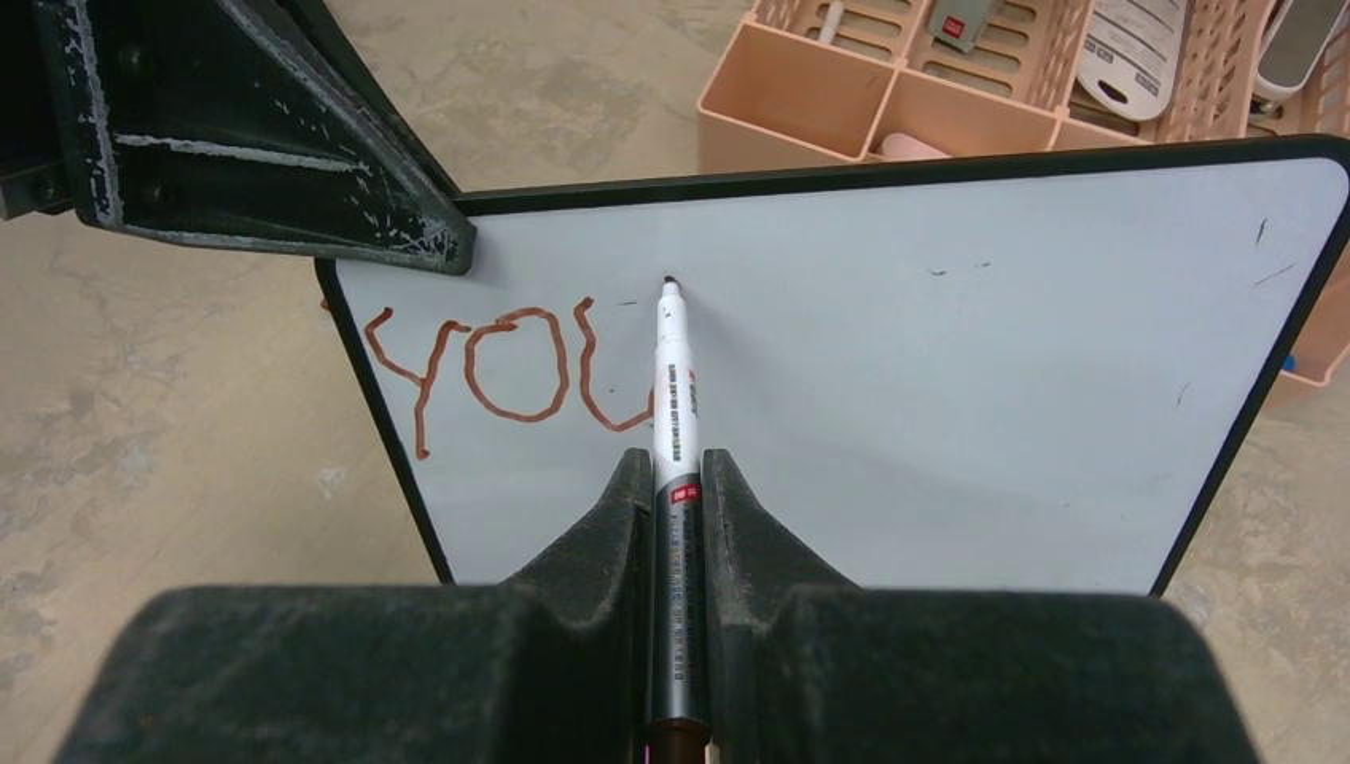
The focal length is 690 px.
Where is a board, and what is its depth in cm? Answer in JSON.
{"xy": [995, 330], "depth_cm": 21.5}
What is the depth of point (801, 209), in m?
0.190
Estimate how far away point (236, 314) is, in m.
0.394
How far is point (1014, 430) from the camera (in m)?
0.237
